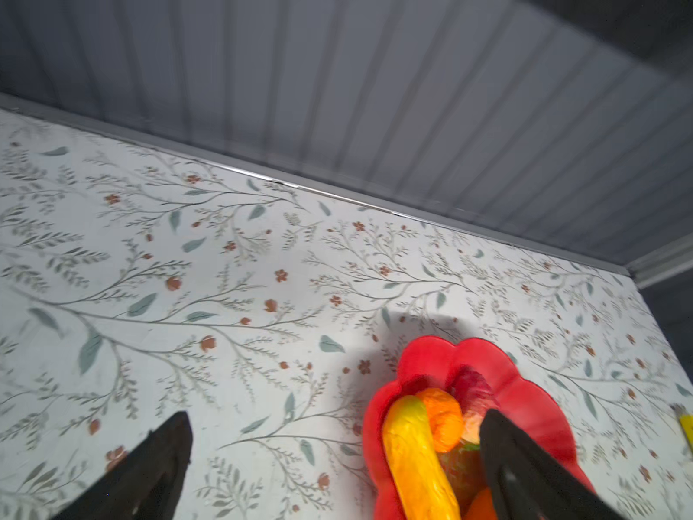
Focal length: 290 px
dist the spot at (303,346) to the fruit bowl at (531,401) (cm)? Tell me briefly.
The distance from the spot at (303,346) to the fruit bowl at (531,401) is 26.5 cm.
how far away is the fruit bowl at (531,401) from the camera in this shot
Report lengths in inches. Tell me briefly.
The estimated depth of the fruit bowl at (531,401) from the camera is 13.4 in.
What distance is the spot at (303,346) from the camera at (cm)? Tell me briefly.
The estimated depth of the spot at (303,346) from the camera is 32.5 cm.
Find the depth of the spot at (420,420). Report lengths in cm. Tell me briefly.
The camera sees the spot at (420,420) at a depth of 27.1 cm.
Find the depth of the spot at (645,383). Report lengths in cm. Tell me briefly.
The estimated depth of the spot at (645,383) from the camera is 48.1 cm.
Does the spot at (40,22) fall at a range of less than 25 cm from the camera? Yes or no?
No
